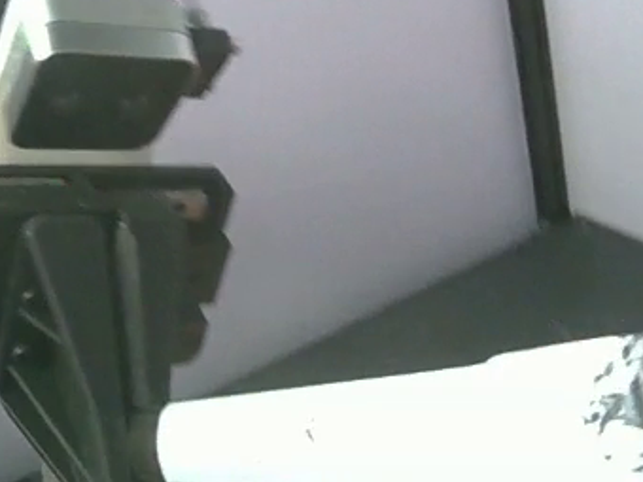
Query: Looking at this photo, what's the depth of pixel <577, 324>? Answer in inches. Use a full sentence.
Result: Pixel <577, 324> sits 31.5 inches from the camera.
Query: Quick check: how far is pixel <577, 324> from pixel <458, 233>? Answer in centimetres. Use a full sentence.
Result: The real-world distance between pixel <577, 324> and pixel <458, 233> is approximately 22.1 centimetres.
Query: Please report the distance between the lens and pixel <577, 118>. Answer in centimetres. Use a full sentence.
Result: Pixel <577, 118> appears at a camera distance of 93.0 centimetres.
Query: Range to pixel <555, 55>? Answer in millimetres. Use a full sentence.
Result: The camera is separated from pixel <555, 55> by 921 millimetres.
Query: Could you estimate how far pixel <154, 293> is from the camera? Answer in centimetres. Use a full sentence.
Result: From where the picture was taken, pixel <154, 293> is about 22.8 centimetres away.
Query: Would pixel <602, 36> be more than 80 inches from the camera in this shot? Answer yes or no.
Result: no
